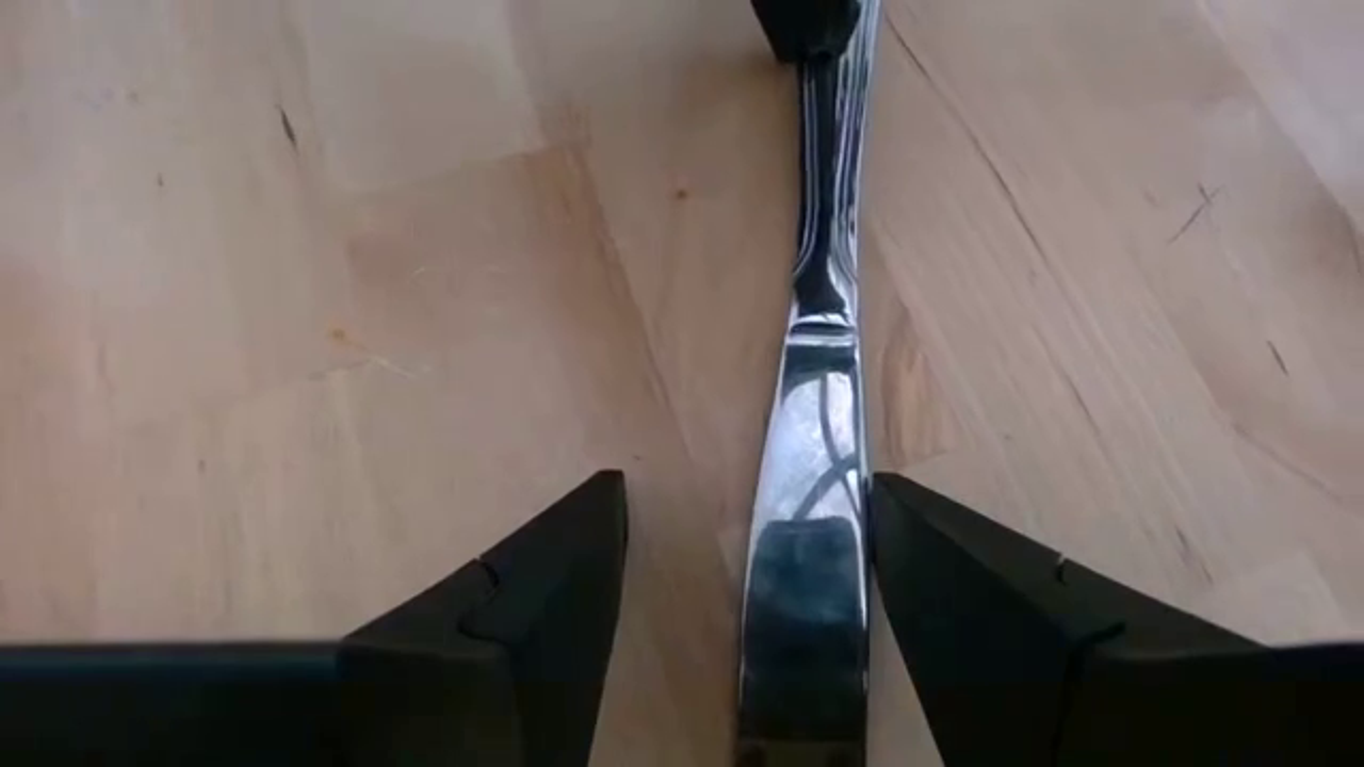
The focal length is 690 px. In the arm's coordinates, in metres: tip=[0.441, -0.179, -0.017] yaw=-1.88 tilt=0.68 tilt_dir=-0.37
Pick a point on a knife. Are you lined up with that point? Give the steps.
Knife: pixel (810, 512)
Where the gripper would land, going straight down: (751, 510)
Gap right in the image ≈ 0.005 m
Gap up in the image ≈ -0.004 m
Image right, in the arm's axes = (cos(yaw), sin(yaw)) = (cos(-1.88), sin(-1.88)) = (-0.304, -0.953)
Image up, in the arm's axes = (-sin(yaw), cos(yaw)) = (0.953, -0.304)
Move = gap right · image right + gap up · image up = 0.005 · (-0.304, -0.953) + (-0.004) · (0.953, -0.304) = (-0.005, -0.004) m
Target = tip + move = (0.441, -0.179) + (-0.005, -0.004) = (0.436, -0.183) m
Length of the move = √((-0.005)² + (-0.004)²) = 0.006 m
Lined up (within 0.02 m)? 0.006 < 0.02, so yes
